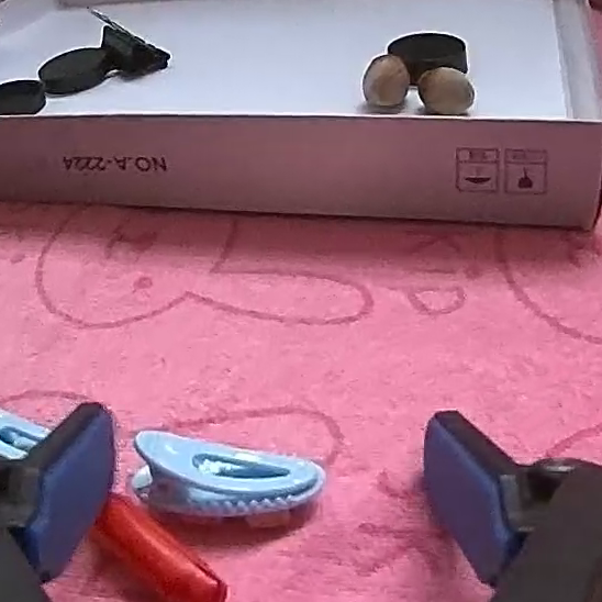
Input: To tow the blue clip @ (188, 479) closer to the centre of the photo, which side of it should the rope be tied to, right or left?
Output: Right.
Input: With the gripper at the image centre, which of its sides is more likely to bump the blue clip, right or left?
Output: Left.
